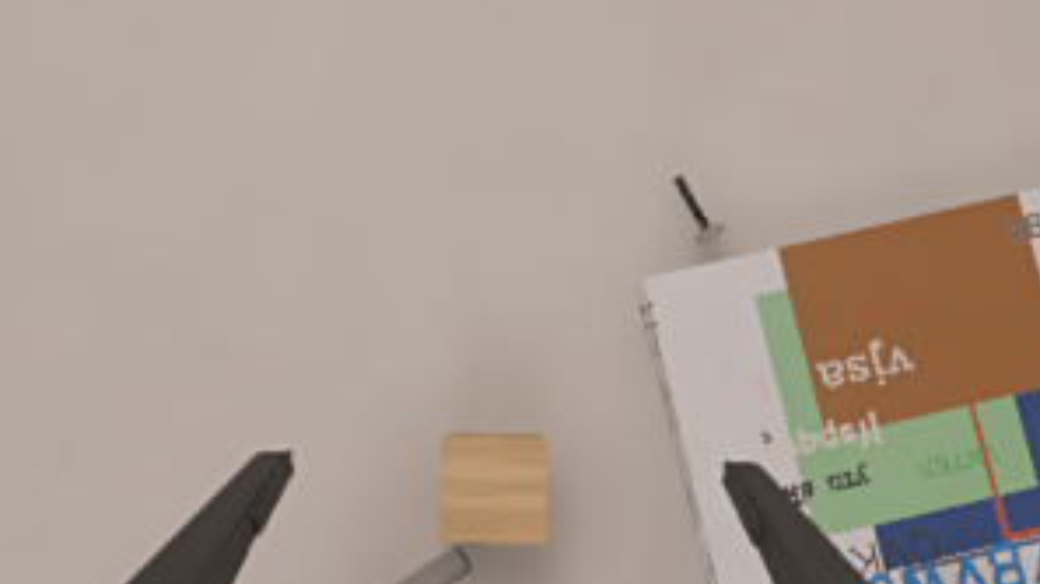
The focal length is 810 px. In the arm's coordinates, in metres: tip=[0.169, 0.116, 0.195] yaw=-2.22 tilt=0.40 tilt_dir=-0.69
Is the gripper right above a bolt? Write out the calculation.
Bolt: pixel (698, 211)
Where the gripper would land: (503, 432)
Error right in the image ≈ 0.063 m
Error up in the image ≈ 0.073 m
Image right, in the arm's axes = (cos(yaw), sin(yaw)) = (cos(-2.22), sin(-2.22)) = (-0.605, -0.797)
Image up, in the arm's axes = (-sin(yaw), cos(yaw)) = (0.797, -0.605)
Move = error right × image right + error up × image up = 0.063 × (-0.605, -0.797) + 0.073 × (0.797, -0.605) = (0.020, -0.094) m
New position = tip + move = (0.169, 0.116) + (0.020, -0.094) = (0.189, 0.022) m
Length of the move = √(0.020² + (-0.094)²) = 0.096 m
Lined up (within 0.02 m)? 0.096 ≥ 0.02, so no
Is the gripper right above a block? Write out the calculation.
Block: pixel (491, 487)
Where the gripper would land: (503, 432)
Error right in the image ≈ -0.003 m
Error up in the image ≈ -0.015 m
Image right, in the arm's axes = (cos(yaw), sin(yaw)) = (cos(-2.22), sin(-2.22)) = (-0.605, -0.797)
Image up, in the arm's axes = (-sin(yaw), cos(yaw)) = (0.797, -0.605)
Move = error right × image right + error up × image up = -0.003 × (-0.605, -0.797) + (-0.015) × (0.797, -0.605) = (-0.010, 0.011) m
New position = tip + move = (0.169, 0.116) + (-0.010, 0.011) = (0.159, 0.127) m
Length of the move = √((-0.010)² + 0.011²) = 0.015 m
Lined up (within 0.02 m)? 0.015 < 0.02, so yes
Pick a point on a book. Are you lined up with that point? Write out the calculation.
Book: pixel (1024, 487)
Where the gripper would land: (503, 432)
Error right in the image ≈ 0.161 m
Error up in the image ≈ -0.013 m
Image right, in the arm's axes = (cos(yaw), sin(yaw)) = (cos(-2.22), sin(-2.22)) = (-0.605, -0.797)
Image up, in the arm's axes = (-sin(yaw), cos(yaw)) = (0.797, -0.605)
Move = error right × image right + error up × image up = 0.161 × (-0.605, -0.797) + (-0.013) × (0.797, -0.605) = (-0.108, -0.120) m
New position = tip + move = (0.169, 0.116) + (-0.108, -0.120) = (0.061, -0.004) m
Length of the move = √((-0.108)² + (-0.120)²) = 0.161 m
Lined up (within 0.02 m)? 0.161 ≥ 0.02, so no
